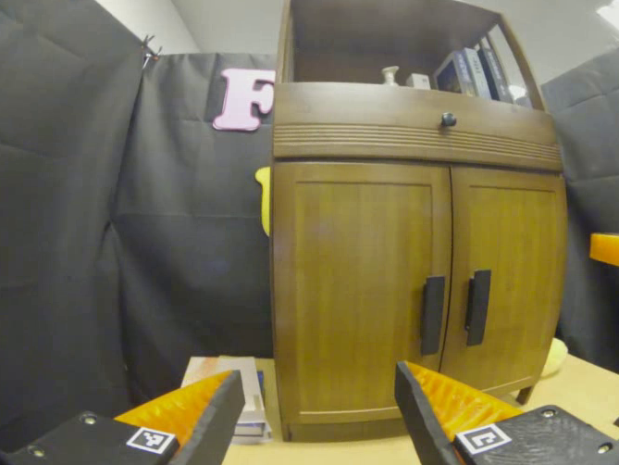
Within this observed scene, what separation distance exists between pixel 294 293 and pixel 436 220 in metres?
0.119

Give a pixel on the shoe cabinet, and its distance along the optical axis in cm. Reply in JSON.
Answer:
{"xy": [416, 261], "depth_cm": 20.1}

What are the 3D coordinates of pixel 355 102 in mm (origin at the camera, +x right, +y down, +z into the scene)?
(34, -110, 196)

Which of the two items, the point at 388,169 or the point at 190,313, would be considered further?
the point at 190,313

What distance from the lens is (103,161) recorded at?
331 millimetres

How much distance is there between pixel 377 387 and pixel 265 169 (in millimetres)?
347

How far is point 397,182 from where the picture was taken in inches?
7.78

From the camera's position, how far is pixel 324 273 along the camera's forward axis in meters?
0.204

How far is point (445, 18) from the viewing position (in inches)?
9.69

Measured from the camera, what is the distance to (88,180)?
1.013ft

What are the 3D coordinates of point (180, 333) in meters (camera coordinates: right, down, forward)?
(-0.198, 0.177, 0.394)

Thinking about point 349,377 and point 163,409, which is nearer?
point 163,409

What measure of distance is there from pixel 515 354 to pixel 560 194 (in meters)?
0.177

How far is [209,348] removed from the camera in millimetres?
405

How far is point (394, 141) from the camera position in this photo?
196 mm

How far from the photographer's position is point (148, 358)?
0.380 m

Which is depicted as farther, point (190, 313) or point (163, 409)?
point (190, 313)

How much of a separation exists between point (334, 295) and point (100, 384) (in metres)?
0.390
